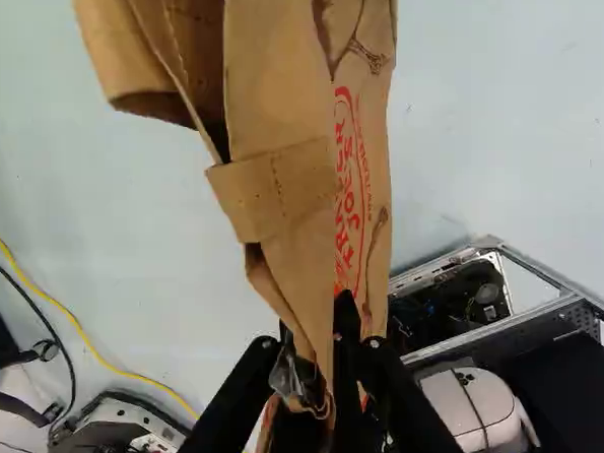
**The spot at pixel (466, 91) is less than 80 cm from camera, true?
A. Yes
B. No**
A

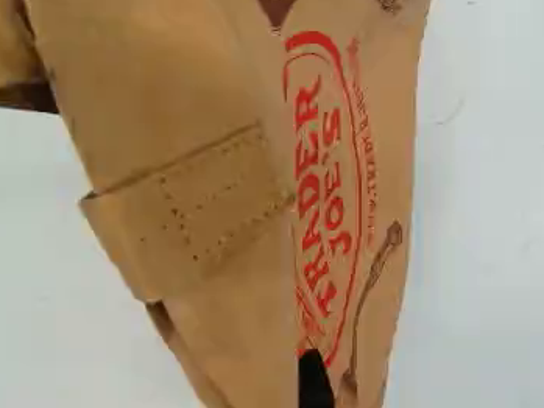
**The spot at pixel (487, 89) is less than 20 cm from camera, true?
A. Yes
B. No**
B

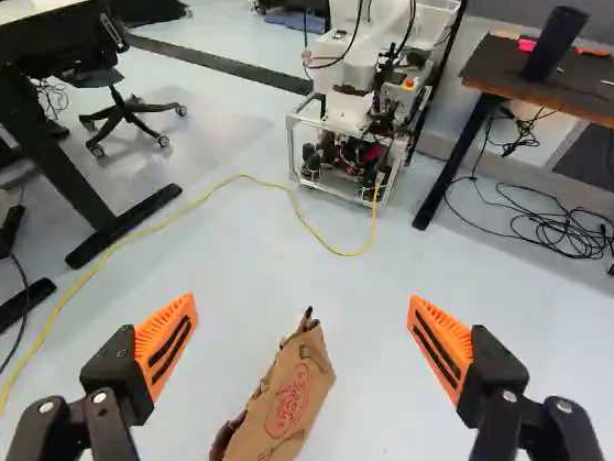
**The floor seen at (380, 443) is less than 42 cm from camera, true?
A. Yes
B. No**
B

